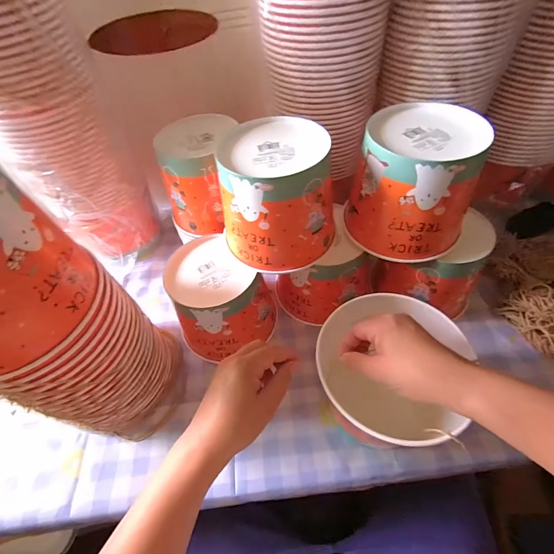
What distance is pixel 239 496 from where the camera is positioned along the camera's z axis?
1.226ft

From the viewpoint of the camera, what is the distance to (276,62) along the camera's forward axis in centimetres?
40.3

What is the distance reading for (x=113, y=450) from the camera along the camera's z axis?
16.39 inches

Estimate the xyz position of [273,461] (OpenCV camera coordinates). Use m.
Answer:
(-0.005, 0.236, 0.394)

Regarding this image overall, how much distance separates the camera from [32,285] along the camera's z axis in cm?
25.1

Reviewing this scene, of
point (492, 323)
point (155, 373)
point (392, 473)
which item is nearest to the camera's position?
point (392, 473)

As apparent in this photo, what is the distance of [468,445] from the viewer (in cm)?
38.9

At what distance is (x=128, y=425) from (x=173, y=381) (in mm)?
79

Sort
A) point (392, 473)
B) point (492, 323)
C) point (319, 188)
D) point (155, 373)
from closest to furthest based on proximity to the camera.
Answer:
point (319, 188) → point (392, 473) → point (155, 373) → point (492, 323)

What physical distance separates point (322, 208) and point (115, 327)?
0.286m

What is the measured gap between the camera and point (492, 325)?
48.7 cm

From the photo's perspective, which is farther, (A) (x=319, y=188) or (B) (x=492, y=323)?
(B) (x=492, y=323)

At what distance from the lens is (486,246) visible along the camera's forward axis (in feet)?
1.349

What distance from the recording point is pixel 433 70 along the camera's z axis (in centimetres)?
39.5

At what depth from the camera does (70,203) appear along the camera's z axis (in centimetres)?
46.9

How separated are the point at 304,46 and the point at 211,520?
2.234 feet

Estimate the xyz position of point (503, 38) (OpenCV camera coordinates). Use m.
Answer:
(0.276, -0.291, 0.374)

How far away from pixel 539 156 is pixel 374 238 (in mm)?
332

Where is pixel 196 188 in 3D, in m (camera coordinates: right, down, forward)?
(-0.120, -0.131, 0.456)

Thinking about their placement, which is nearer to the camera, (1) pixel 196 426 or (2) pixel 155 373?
(1) pixel 196 426

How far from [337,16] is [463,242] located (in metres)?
0.317

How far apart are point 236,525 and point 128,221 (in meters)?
0.530

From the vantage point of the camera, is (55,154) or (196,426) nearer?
(196,426)
